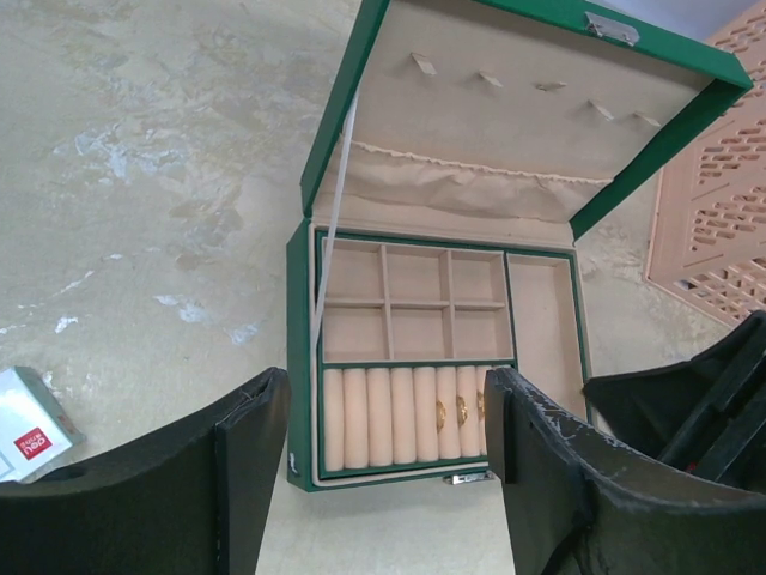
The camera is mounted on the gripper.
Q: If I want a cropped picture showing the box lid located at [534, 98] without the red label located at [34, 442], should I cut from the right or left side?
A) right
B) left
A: B)
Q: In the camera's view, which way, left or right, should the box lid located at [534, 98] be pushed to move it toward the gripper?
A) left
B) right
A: A)
